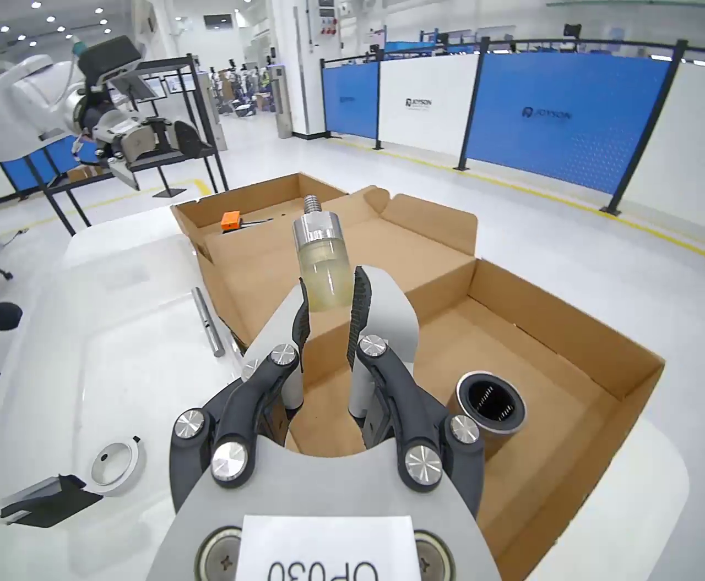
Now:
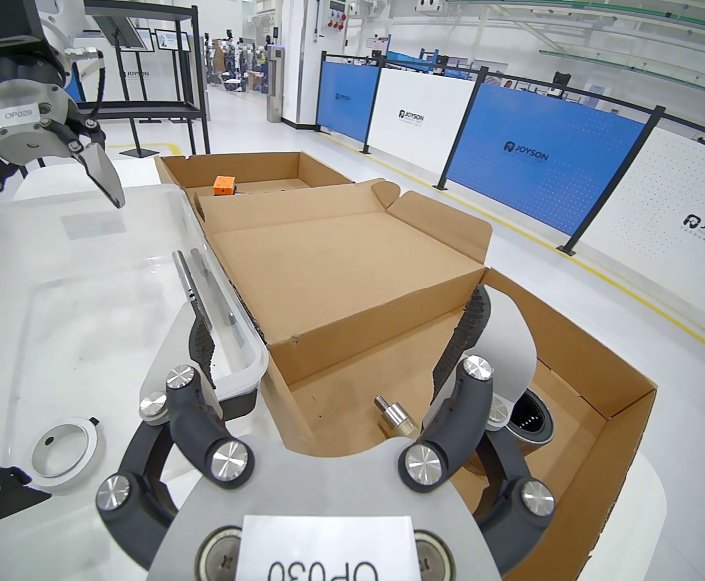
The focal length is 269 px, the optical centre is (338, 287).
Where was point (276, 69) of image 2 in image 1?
[279, 87]
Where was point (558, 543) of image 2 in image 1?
[541, 531]
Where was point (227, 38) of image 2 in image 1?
[231, 68]
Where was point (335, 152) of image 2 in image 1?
[347, 155]
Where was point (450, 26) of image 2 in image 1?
[446, 2]
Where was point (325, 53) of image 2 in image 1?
[323, 60]
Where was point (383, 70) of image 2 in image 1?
[382, 64]
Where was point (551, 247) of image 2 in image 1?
[593, 210]
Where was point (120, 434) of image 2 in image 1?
[157, 446]
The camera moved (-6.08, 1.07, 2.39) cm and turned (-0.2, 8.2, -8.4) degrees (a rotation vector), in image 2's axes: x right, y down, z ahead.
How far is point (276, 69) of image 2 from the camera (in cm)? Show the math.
Match in image 1: (279, 87)
Lens distortion: too large to triangulate
Depth ≈ 399.6 cm
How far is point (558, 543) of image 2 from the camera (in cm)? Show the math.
Match in image 1: (541, 531)
Lens distortion: too large to triangulate
Depth ≈ 16.3 cm
